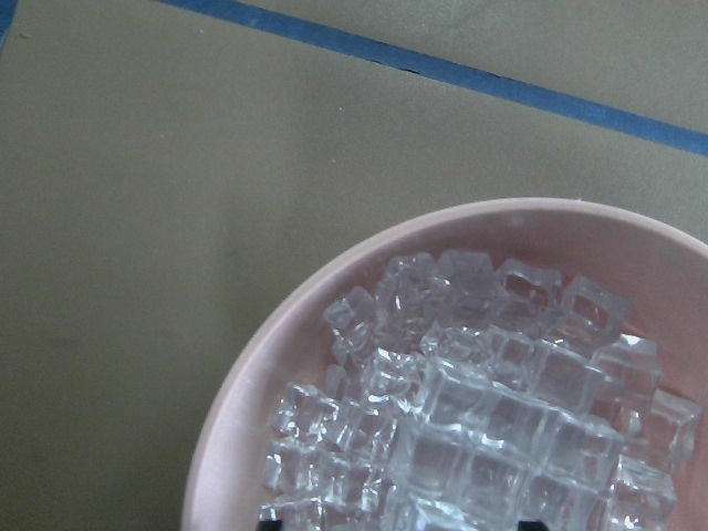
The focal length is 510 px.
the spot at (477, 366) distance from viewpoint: 19.5 cm
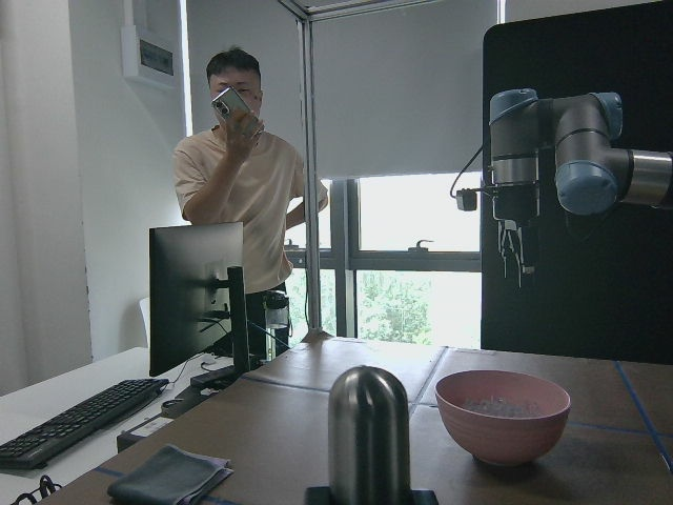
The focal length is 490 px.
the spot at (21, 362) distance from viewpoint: 238.4 cm
